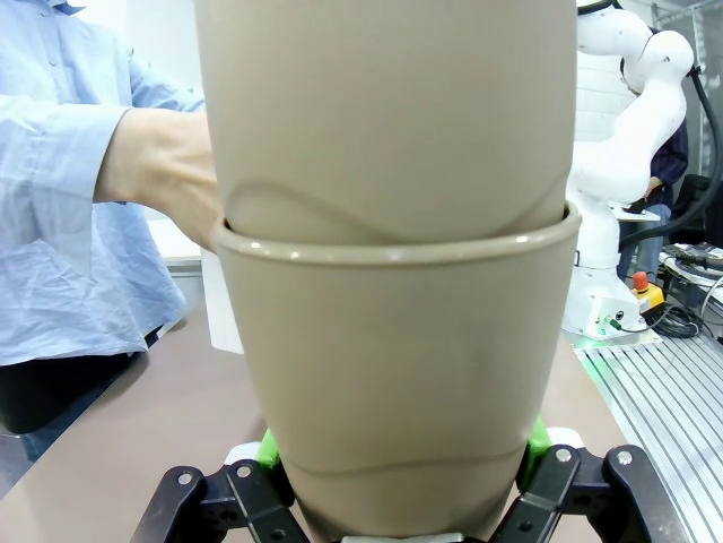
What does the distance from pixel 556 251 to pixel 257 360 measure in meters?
0.059

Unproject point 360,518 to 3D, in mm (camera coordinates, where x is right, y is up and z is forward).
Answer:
(0, -57, 86)

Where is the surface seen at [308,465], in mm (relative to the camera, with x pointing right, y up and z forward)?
(-12, -41, 84)

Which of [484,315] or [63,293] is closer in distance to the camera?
[484,315]

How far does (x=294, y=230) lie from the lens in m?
0.063

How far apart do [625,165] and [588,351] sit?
37.1cm

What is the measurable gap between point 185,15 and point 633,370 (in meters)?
2.707

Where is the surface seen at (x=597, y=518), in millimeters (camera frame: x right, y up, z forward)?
(62, -63, 82)

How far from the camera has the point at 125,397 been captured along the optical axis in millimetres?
438

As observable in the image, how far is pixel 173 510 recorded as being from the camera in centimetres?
7.7

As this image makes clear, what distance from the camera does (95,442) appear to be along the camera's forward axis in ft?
1.160

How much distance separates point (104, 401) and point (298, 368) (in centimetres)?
49.3

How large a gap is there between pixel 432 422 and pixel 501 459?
0.027m

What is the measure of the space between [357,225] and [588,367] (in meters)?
0.780

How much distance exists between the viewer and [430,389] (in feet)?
0.225

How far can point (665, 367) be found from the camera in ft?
2.100

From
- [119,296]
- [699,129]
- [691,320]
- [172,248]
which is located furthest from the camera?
[699,129]

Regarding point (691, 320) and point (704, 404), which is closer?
point (704, 404)

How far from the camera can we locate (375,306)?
0.203 ft

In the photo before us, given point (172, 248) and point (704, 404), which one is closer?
point (704, 404)

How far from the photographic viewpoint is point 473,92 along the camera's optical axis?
0.170ft

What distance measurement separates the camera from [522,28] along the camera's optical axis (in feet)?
0.161

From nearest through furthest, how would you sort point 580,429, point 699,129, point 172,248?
point 580,429 < point 172,248 < point 699,129
